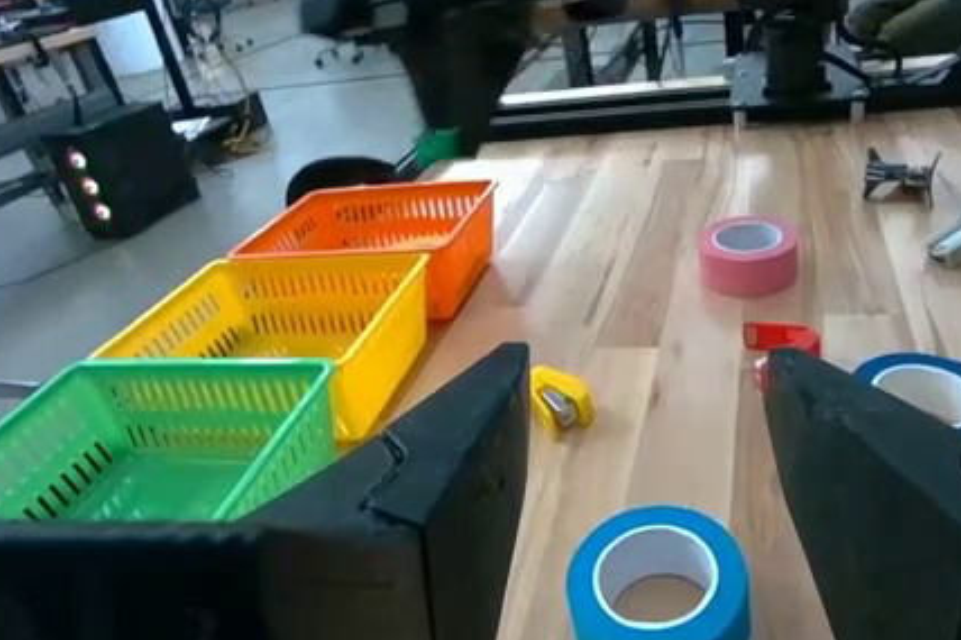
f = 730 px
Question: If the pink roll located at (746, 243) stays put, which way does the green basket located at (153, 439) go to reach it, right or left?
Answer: right

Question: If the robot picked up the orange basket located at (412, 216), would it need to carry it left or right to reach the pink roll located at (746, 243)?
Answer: right

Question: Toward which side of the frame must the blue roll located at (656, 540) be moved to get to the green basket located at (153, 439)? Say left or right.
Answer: left

